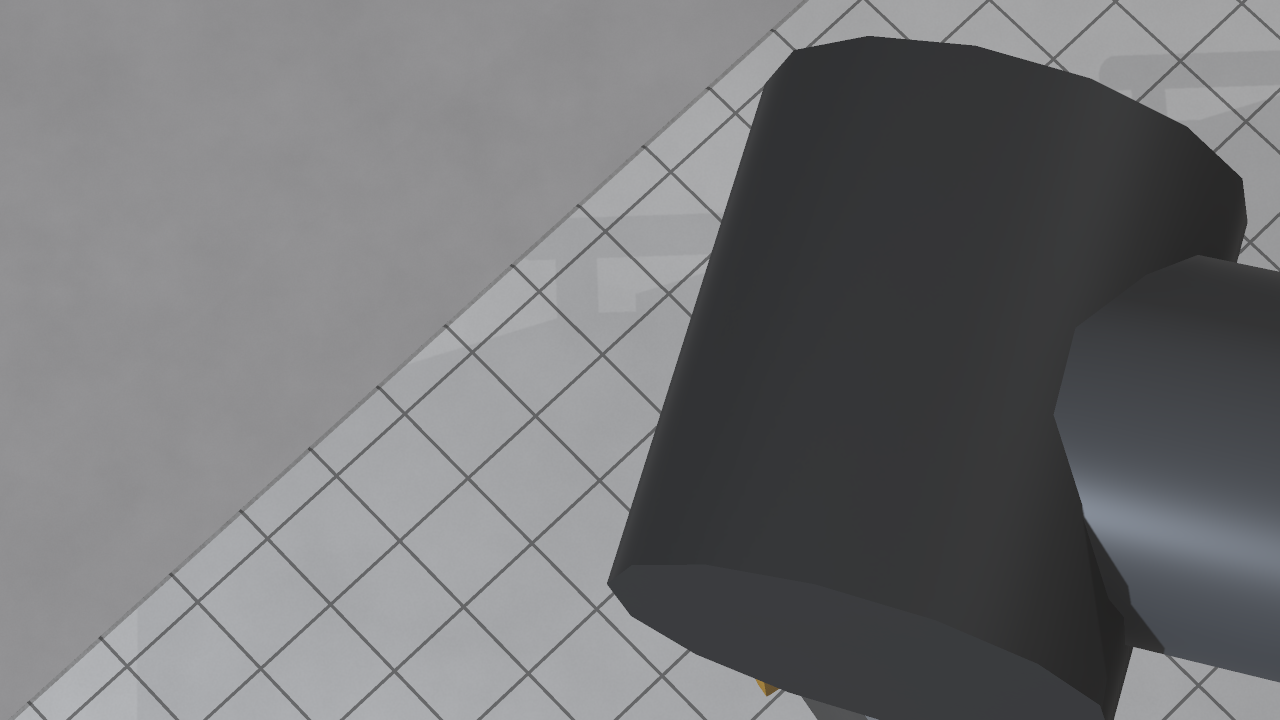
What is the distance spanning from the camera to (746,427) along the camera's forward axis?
0.546 m

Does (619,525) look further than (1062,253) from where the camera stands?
Yes

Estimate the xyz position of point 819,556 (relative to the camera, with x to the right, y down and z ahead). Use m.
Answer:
(0.028, 0.030, 0.532)

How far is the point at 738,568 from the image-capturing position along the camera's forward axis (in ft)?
1.761

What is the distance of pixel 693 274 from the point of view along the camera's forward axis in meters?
1.160

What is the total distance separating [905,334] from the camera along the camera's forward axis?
1.778 feet

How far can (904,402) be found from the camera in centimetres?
53.9

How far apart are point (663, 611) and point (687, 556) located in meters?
0.038

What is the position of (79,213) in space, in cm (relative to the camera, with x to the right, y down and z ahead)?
(-29.6, -7.7, 182.4)

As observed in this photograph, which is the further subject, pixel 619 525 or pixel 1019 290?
pixel 619 525

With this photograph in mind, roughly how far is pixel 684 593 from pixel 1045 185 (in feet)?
0.290

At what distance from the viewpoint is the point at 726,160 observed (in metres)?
1.172

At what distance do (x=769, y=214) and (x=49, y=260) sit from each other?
129.4 centimetres

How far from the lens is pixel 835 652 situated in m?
0.570

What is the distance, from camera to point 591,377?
3.771 feet

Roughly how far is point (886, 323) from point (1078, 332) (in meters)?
0.031

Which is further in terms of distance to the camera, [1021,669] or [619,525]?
[619,525]

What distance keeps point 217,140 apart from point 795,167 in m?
1.297

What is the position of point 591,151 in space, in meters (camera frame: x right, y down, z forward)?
(-0.026, -0.111, 1.833)

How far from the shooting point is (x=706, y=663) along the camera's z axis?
1.121 m

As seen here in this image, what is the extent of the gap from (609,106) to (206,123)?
0.705 feet
